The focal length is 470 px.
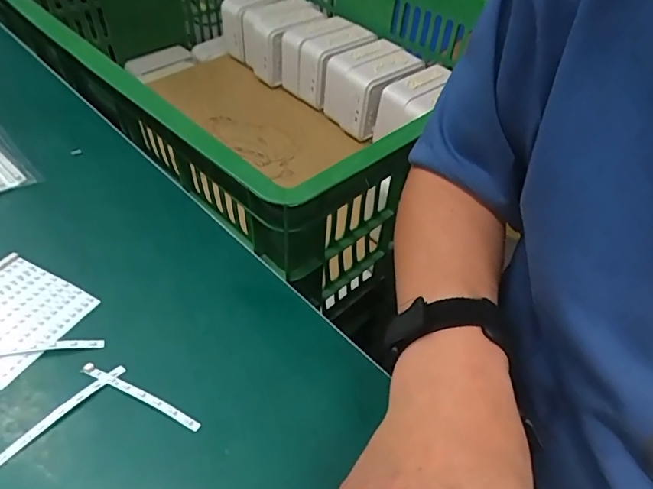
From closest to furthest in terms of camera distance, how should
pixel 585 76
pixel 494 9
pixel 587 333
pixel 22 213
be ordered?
pixel 585 76 < pixel 587 333 < pixel 494 9 < pixel 22 213

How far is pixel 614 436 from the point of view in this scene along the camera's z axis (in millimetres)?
246

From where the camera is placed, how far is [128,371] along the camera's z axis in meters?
0.317

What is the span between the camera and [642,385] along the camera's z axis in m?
0.233

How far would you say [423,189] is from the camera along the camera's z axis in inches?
13.70

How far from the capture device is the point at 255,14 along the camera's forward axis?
2.592 feet

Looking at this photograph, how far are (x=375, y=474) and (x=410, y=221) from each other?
0.619 ft

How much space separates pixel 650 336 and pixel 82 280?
0.368m

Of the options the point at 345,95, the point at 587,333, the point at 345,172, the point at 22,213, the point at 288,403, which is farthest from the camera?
the point at 345,95

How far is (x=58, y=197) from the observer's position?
16.38 inches

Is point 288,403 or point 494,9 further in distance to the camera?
point 288,403

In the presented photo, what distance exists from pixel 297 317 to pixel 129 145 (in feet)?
0.885

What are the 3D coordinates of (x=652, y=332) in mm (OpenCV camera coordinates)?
(153, 42, 223)

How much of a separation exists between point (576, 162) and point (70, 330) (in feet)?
1.104

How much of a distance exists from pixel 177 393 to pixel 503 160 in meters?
0.257

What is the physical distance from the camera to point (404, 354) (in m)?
0.262

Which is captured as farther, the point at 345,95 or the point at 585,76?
the point at 345,95

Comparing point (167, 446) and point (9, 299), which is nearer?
point (167, 446)

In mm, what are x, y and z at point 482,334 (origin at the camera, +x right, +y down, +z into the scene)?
(82, 47, 248)

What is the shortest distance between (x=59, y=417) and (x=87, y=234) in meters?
0.158

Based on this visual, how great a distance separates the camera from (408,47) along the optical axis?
71.4cm

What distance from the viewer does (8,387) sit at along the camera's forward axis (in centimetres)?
30.1

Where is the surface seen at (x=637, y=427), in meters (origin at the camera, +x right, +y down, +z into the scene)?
(0.155, 0.091, 0.236)
